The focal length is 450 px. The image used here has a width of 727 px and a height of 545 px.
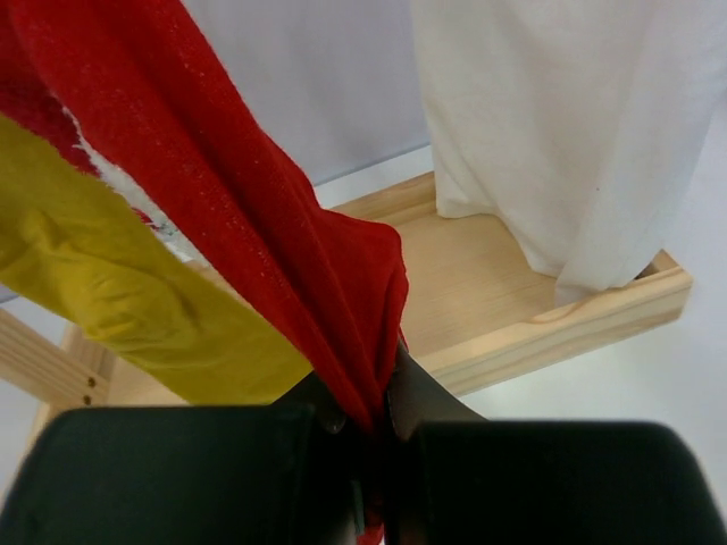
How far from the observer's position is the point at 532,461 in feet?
0.103

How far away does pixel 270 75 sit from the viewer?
54.1 centimetres

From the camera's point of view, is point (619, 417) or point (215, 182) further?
point (215, 182)

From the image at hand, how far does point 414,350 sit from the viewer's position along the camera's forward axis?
1.320 feet

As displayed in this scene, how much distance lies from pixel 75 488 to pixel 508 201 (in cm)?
41.9

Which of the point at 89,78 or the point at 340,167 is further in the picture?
the point at 340,167

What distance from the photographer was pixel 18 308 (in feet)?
2.067

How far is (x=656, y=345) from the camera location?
1.144ft

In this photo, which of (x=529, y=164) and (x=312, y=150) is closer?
(x=529, y=164)

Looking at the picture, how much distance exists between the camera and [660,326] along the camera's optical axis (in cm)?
35.7

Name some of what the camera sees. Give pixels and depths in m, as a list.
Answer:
- white cloth bag [568, 125]: 0.306 m

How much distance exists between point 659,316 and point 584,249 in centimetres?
10.3

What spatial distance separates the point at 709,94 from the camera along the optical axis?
199 millimetres

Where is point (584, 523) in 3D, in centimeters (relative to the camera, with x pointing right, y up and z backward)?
(1.4, -1.6, -2.9)

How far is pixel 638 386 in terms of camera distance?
1.091ft

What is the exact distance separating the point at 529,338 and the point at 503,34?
21.7 centimetres

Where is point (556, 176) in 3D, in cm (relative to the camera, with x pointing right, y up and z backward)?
(15.1, 7.8, -35.7)

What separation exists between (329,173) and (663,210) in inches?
18.30
